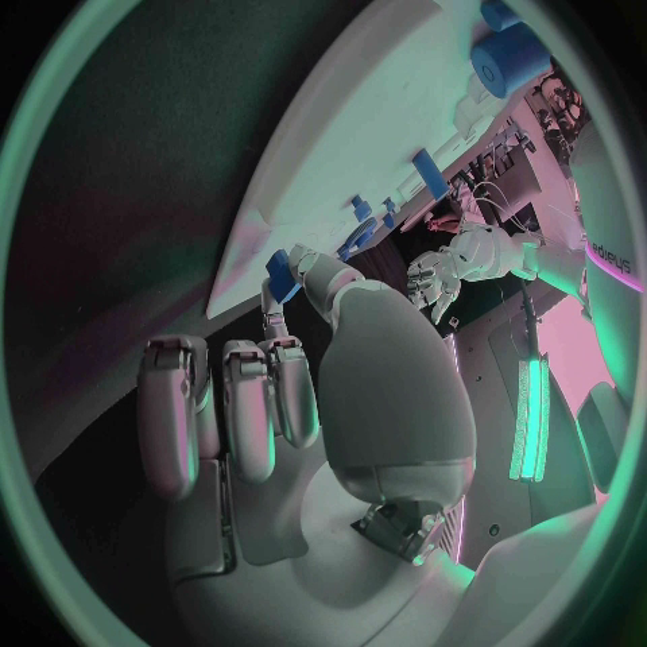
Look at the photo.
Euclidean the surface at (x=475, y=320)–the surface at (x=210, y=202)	342.1 cm
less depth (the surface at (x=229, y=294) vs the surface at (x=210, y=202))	the surface at (x=210, y=202)
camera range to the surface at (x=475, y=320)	231.2 cm
